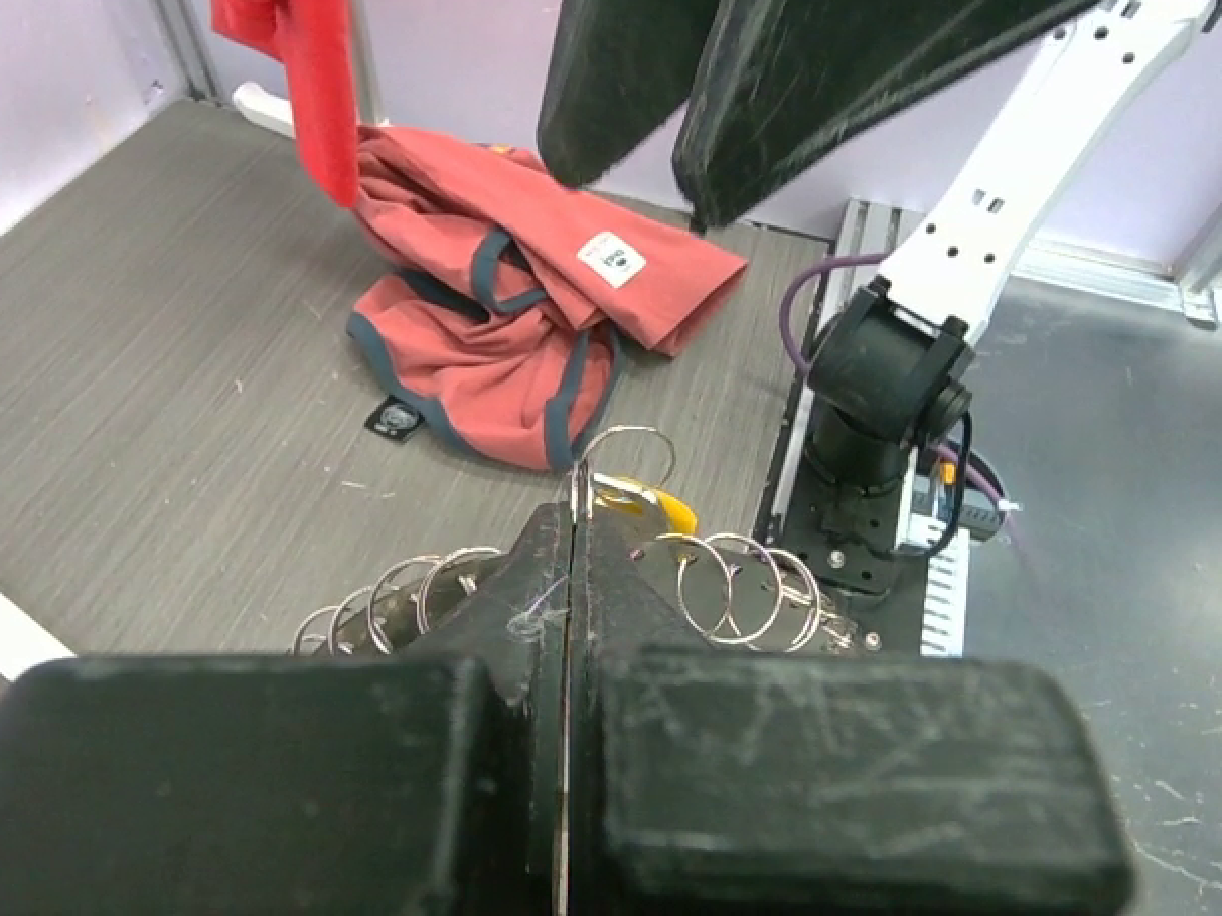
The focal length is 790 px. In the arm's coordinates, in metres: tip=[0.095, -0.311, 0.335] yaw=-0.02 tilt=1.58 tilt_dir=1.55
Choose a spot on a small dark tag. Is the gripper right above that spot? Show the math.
Small dark tag: pixel (397, 421)
Where the gripper would land: (572, 875)
Gap right in the picture: about -0.130 m
Gap up in the picture: about 0.290 m
Picture right, in the arm's axes = (cos(yaw), sin(yaw)) = (cos(-0.02), sin(-0.02)) = (1.000, -0.020)
Picture up, in the arm's axes = (-sin(yaw), cos(yaw)) = (0.020, 1.000)
Move = gap right * picture right + gap up * picture up = -0.130 * (1.000, -0.020) + 0.290 * (0.020, 1.000) = (-0.124, 0.293) m
Goal = tip + move = (0.095, -0.311) + (-0.124, 0.293) = (-0.029, -0.018) m
Length of the move = sqrt((-0.124)^2 + 0.293^2) = 0.318 m
Lined up (within 0.02 m)? 0.318 >= 0.02, so no
